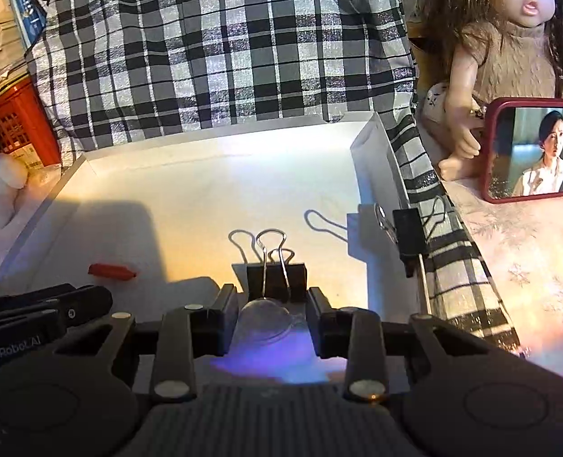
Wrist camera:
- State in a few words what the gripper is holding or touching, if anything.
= Nothing clearly held; jaws open near a binder clip.
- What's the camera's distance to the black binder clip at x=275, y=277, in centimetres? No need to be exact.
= 18
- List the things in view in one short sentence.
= In view are a white tray, black binder clips, a small red object, a black-and-white checked cloth, a doll, a phone and a black gripper.
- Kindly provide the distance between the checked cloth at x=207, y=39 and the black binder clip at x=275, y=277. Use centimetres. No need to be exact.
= 23
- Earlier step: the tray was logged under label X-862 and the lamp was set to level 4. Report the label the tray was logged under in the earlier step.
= The tray was logged under label X-862.
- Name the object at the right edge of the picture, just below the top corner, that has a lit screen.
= It is a phone in a dark red case, showing a person on its screen.
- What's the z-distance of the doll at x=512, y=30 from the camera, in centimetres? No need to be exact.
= 19
